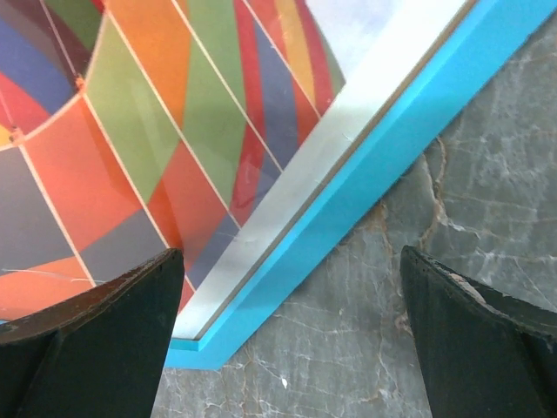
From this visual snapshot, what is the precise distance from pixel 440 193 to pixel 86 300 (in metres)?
0.121

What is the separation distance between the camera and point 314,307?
0.601 feet

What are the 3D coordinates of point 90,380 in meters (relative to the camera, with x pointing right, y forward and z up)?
(-0.041, 0.082, -0.037)

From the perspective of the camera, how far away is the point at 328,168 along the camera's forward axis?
0.145 m

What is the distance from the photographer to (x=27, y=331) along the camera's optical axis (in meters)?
0.074

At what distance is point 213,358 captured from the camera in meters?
0.199

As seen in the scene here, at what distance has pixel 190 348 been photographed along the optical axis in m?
0.189

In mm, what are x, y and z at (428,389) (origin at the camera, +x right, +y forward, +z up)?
(48, 117, -57)

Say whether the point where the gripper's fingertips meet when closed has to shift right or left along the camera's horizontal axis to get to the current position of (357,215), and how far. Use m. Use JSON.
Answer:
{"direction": "right", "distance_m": 0.027}

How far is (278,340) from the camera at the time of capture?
0.200m

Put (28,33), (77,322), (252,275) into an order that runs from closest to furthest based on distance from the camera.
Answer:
(77,322)
(28,33)
(252,275)

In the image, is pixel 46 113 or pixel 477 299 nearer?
pixel 477 299

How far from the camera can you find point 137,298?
106 millimetres

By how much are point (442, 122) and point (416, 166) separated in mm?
20

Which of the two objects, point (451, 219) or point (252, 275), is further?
point (252, 275)

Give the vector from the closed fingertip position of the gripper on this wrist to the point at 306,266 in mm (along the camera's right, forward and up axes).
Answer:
(8, 16, -6)

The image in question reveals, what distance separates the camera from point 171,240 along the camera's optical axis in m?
0.156

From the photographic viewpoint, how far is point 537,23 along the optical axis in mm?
113

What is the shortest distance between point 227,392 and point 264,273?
4.37 inches

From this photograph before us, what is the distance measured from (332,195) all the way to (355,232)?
30 millimetres

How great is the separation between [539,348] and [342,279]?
4.31 inches

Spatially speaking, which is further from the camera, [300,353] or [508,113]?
[300,353]

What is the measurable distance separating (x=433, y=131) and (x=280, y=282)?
0.295 feet

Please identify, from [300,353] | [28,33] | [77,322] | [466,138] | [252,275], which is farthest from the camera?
[300,353]

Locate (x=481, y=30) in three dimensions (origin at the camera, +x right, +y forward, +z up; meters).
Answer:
(0.063, 0.112, 0.055)

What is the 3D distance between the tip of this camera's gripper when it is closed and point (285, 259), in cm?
1.1

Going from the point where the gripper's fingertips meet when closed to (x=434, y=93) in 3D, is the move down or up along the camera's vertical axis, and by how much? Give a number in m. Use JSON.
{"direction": "up", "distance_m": 0.058}
